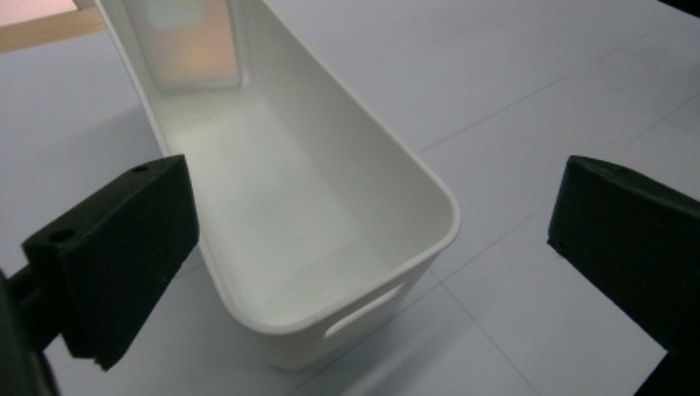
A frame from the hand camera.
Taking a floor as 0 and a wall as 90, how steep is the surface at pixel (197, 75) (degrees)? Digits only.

87

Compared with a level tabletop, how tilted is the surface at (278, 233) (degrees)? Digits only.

0

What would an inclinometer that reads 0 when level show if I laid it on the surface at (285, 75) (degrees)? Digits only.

88

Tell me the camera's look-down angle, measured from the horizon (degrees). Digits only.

54

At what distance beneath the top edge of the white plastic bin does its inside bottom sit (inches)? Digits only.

3.7

